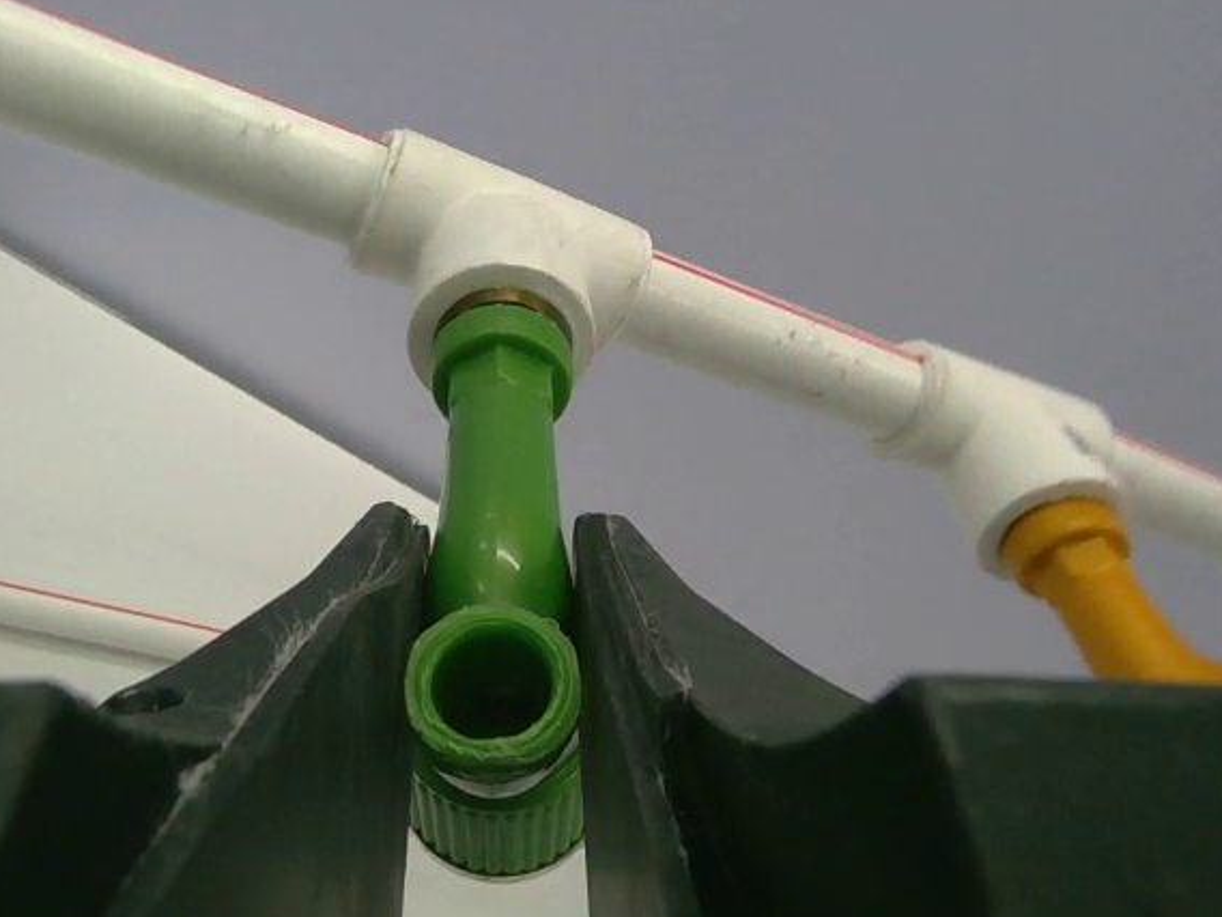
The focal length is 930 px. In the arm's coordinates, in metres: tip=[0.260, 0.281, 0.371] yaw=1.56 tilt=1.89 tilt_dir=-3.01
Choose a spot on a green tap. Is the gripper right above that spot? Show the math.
Green tap: at (500, 435)
Spot straight below the gripper: (502, 533)
Offset right in the image: about -0.005 m
Offset up in the image: about 0.009 m
Image right, in the arm's axes = (cos(yaw), sin(yaw)) = (cos(1.56), sin(1.56)) = (0.011, 1.000)
Image up, in the arm's axes = (-sin(yaw), cos(yaw)) = (-1.000, 0.011)
Move = offset right * image right + offset up * image up = -0.005 * (0.011, 1.000) + 0.009 * (-1.000, 0.011) = (-0.009, -0.005) m
New position = tip + move = (0.260, 0.281) + (-0.009, -0.005) = (0.251, 0.276) m
Distance to move = sqrt((-0.009)^2 + (-0.005)^2) = 0.010 m
Lined up (within 0.02 m)? 0.010 < 0.02, so yes
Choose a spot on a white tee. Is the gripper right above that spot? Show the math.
White tee: at (517, 263)
Spot straight below the gripper: (502, 533)
Offset right in the image: about -0.009 m
Offset up in the image: about 0.048 m
Image right, in the arm's axes = (cos(yaw), sin(yaw)) = (cos(1.56), sin(1.56)) = (0.011, 1.000)
Image up, in the arm's axes = (-sin(yaw), cos(yaw)) = (-1.000, 0.011)
Move = offset right * image right + offset up * image up = -0.009 * (0.011, 1.000) + 0.048 * (-1.000, 0.011) = (-0.048, -0.008) m
New position = tip + move = (0.260, 0.281) + (-0.048, -0.008) = (0.212, 0.273) m
Distance to move = sqrt((-0.048)^2 + (-0.008)^2) = 0.049 m
Lined up (within 0.02 m)? 0.049 >= 0.02, so no
